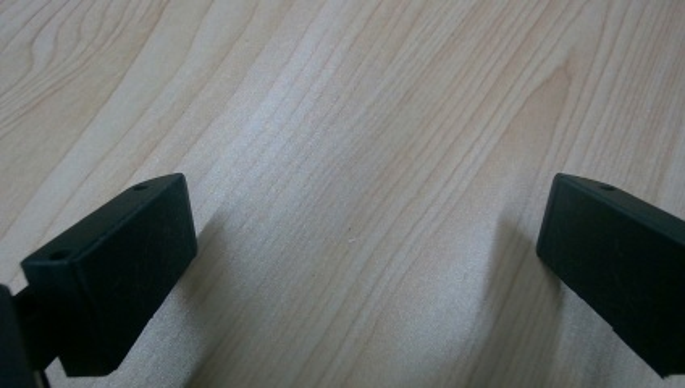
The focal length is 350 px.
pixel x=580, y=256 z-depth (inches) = 2.9
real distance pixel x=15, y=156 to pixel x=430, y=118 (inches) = 5.1
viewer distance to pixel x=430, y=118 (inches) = 4.4
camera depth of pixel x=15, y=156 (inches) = 4.2
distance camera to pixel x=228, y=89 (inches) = 4.6
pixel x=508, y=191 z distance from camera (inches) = 4.0
